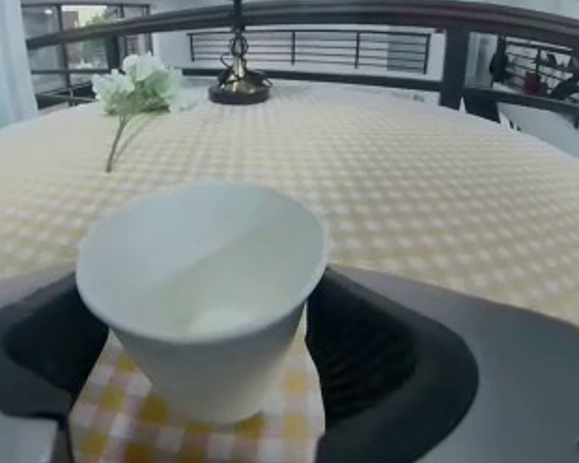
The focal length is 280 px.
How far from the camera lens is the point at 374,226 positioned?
0.234 m

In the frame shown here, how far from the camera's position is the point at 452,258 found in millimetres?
211

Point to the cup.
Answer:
(202,284)

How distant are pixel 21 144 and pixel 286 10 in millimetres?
740

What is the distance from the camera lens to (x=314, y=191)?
268mm

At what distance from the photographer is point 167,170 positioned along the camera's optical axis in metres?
0.272

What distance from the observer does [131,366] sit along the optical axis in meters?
0.122

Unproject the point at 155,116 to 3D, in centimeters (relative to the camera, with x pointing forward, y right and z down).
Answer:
(41.0, -22.1, -18.6)

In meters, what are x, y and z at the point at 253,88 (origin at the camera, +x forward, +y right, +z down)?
(0.506, -0.062, -0.277)

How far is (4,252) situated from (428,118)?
603 mm

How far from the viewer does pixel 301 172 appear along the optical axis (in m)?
0.294

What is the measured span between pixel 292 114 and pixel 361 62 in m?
5.172

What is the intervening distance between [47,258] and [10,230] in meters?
0.058

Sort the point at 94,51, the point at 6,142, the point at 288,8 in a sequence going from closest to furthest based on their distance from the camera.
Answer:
the point at 6,142 → the point at 288,8 → the point at 94,51

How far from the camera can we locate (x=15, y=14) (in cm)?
69.5

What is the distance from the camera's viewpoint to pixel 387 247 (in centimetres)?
21.6

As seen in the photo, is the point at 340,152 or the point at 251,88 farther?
the point at 251,88

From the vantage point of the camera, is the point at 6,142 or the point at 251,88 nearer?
the point at 6,142
